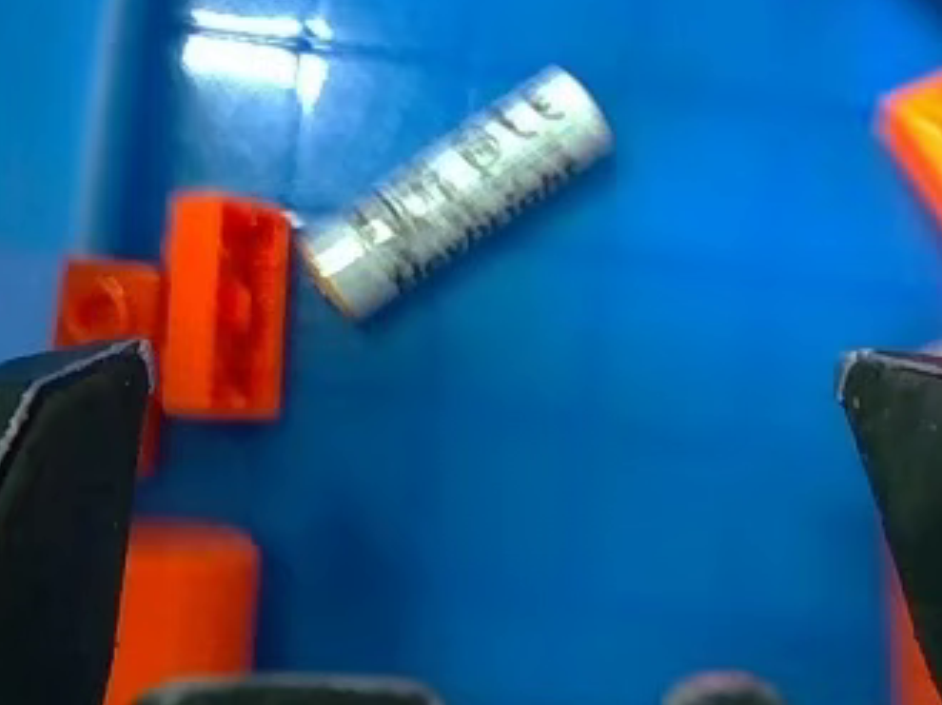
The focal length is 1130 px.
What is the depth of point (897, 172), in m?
0.154
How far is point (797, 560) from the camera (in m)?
0.151
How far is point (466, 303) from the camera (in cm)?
15.5
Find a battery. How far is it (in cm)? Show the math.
Position in the image: (526, 146)
Edges: (320, 284), (591, 100)
Size in the image = √((591 − 320)² + (284 − 100)²) = 328 px
Actual size ≈ 4.2 cm
Depth = focal length × actual size / size in the image = 1130 × 4.2 / 328 = 14.5 cm
